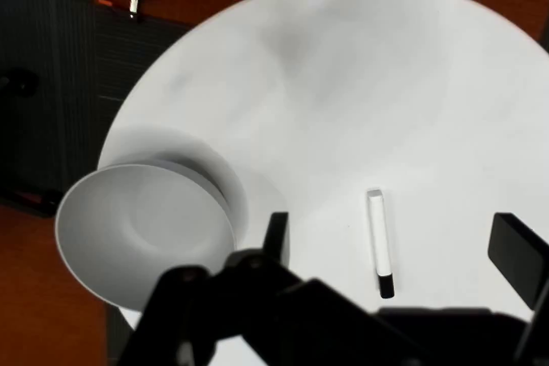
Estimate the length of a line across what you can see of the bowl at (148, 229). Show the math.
Physical size ~ 16.8 cm
Opposite edges: (67, 267), (214, 190)
Apparent size = sqrt((214 - 67)**2 + (267 - 190)**2) = 166 px
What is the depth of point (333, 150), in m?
0.402
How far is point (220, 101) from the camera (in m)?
0.378
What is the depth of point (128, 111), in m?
0.377
